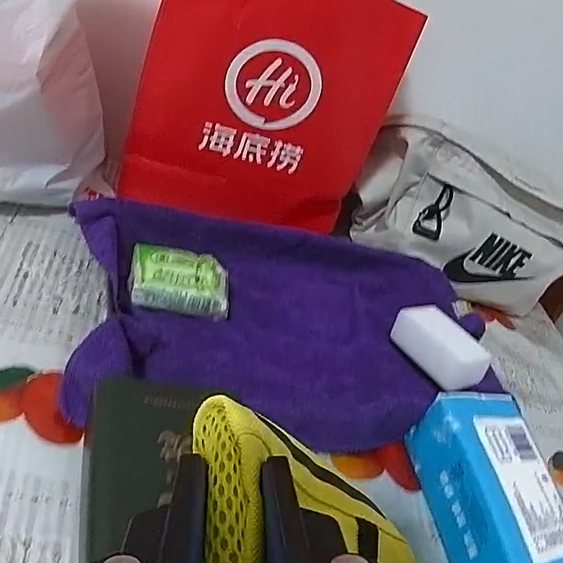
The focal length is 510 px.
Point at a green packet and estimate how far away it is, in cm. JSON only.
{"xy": [181, 281], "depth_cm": 37.0}
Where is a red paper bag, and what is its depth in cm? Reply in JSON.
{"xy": [272, 70], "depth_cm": 39.2}
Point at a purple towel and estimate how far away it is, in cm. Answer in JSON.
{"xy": [304, 352], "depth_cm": 39.7}
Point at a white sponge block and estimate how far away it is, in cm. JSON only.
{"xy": [423, 333], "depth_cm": 40.8}
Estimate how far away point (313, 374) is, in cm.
38.1
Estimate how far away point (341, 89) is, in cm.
40.7
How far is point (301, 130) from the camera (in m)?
0.43
